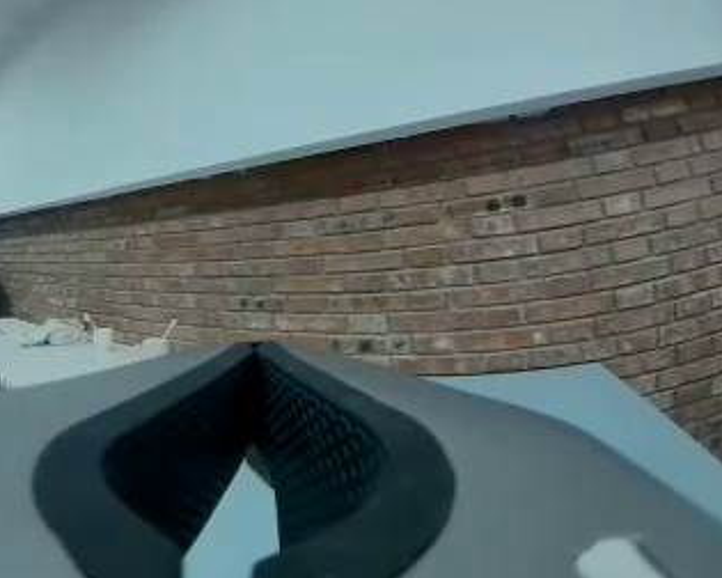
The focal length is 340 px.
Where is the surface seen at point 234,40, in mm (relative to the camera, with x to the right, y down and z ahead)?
(-376, -792, 868)

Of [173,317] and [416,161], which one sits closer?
[416,161]

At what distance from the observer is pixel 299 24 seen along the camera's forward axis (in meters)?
0.811

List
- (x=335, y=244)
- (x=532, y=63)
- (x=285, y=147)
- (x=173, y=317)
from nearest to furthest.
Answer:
(x=532, y=63)
(x=285, y=147)
(x=335, y=244)
(x=173, y=317)

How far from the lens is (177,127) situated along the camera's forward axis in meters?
0.959

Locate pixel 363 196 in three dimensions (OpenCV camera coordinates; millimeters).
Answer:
(12, -252, 954)

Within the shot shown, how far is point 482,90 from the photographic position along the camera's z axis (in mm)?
721

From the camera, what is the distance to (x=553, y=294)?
852 millimetres

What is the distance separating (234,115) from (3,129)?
6.918ft

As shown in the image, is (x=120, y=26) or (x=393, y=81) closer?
(x=393, y=81)

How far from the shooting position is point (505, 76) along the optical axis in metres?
0.702

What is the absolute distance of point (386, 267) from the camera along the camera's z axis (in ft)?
3.143

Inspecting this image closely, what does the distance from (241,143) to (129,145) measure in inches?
21.62

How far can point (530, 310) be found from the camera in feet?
2.860

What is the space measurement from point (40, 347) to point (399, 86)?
4.986 ft

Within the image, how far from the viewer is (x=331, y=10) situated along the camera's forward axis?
0.781 metres

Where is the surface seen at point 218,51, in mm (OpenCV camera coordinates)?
(-442, -772, 890)

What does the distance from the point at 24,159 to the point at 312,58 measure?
1834 mm

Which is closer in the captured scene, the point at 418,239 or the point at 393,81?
the point at 393,81

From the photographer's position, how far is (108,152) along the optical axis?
106.1 cm

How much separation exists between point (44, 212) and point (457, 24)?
7.030 feet

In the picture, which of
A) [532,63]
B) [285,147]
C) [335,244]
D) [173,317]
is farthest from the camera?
[173,317]

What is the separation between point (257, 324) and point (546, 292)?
0.792 m
